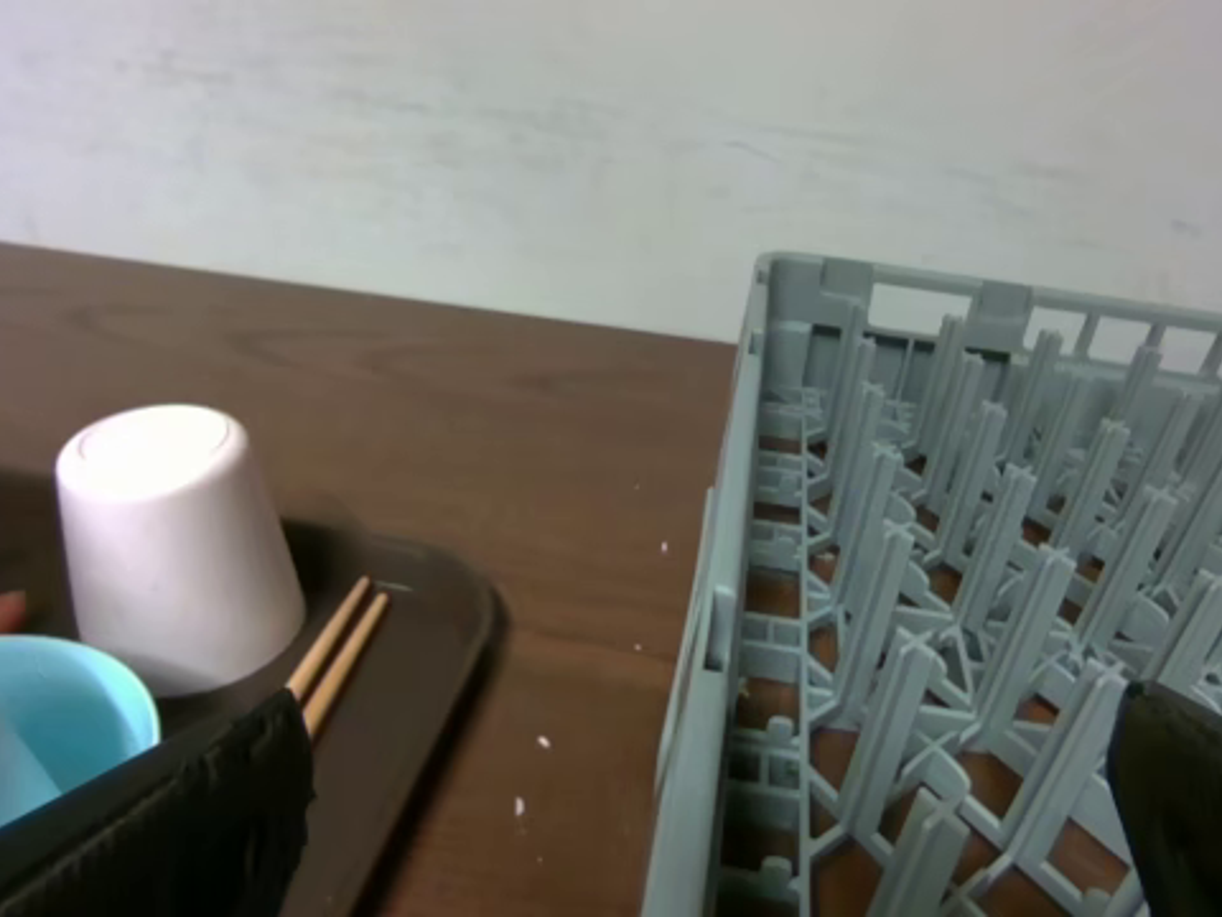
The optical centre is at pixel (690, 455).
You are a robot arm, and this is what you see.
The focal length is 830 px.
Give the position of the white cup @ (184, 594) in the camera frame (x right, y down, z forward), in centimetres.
(-16.9, 4.7, 27.4)

